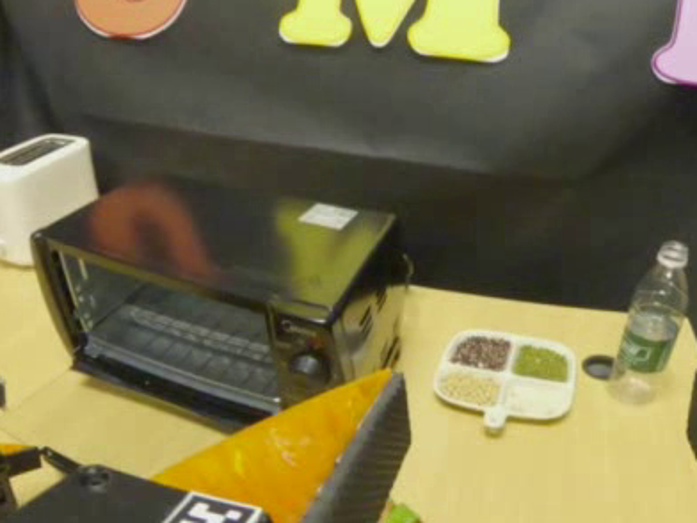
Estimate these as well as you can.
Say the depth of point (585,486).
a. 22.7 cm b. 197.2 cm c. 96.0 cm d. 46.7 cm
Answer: d. 46.7 cm
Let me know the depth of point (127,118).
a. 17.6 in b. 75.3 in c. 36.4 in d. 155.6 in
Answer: c. 36.4 in
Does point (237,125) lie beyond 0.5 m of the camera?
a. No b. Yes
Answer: b. Yes
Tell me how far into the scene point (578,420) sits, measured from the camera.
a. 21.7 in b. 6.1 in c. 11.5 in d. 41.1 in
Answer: a. 21.7 in
